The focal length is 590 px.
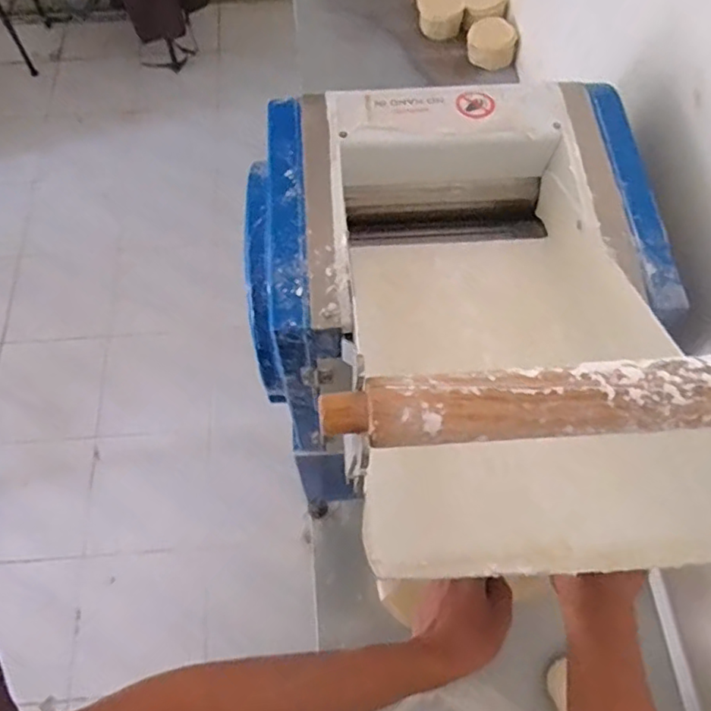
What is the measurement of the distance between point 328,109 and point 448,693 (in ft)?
2.06

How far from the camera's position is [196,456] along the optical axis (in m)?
1.52

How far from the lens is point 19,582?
4.538 feet

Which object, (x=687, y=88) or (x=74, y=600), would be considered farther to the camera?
(x=74, y=600)

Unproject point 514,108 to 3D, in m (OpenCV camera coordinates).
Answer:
(0.160, -0.249, 0.594)

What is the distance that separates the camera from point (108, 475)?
4.953 ft

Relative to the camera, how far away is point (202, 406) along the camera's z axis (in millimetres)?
1573

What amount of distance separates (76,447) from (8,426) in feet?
0.58

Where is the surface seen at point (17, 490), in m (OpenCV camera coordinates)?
(-0.855, 0.341, 1.480)

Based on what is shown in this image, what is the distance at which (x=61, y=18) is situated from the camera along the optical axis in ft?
7.05

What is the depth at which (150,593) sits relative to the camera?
1377 mm

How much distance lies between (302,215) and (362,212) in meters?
0.15

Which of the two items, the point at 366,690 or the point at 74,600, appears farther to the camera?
the point at 74,600

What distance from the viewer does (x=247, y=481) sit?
1465 mm

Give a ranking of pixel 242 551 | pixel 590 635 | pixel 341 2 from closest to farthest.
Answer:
pixel 590 635, pixel 341 2, pixel 242 551

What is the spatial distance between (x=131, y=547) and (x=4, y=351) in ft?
2.12

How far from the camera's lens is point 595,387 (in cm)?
22.6

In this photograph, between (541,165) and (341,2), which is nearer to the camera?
(541,165)

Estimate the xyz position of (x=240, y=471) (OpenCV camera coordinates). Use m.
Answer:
(-0.289, 0.290, 1.478)

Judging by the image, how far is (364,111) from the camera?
0.58 m

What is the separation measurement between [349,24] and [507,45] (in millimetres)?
296

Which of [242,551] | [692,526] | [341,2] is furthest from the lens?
[242,551]

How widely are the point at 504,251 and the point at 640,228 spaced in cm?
12.5
